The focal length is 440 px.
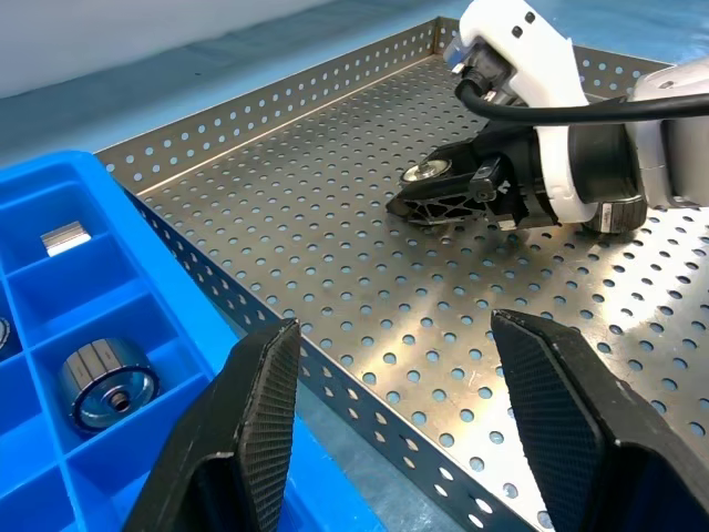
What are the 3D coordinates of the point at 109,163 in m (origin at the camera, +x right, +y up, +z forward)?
(-0.161, 0.070, 0.282)

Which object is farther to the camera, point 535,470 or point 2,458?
point 2,458

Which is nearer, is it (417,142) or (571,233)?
(571,233)

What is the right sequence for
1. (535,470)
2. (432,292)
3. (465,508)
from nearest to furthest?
(535,470) < (465,508) < (432,292)

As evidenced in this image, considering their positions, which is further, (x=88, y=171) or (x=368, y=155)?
(x=368, y=155)

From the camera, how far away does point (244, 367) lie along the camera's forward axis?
7.7 centimetres

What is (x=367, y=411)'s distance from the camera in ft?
0.567

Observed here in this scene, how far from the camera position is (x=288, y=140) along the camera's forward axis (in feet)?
1.143

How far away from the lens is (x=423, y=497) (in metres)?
0.169

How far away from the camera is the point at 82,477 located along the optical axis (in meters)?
0.136

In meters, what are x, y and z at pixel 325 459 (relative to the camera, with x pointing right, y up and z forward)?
(-0.008, -0.050, 0.115)

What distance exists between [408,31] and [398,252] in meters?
0.274

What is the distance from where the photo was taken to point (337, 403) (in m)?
0.189

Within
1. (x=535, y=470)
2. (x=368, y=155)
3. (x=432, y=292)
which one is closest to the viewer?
(x=535, y=470)

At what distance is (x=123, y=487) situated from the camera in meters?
0.156

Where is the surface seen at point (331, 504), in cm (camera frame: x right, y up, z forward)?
(-0.6, -5.7, 10.5)

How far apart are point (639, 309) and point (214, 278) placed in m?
0.216

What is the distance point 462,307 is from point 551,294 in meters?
0.049

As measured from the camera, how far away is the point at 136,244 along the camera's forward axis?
0.179 meters

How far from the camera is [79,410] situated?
15.9cm

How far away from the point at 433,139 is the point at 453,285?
0.507 feet

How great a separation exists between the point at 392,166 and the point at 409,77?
156mm

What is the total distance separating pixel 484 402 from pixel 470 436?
0.66 inches
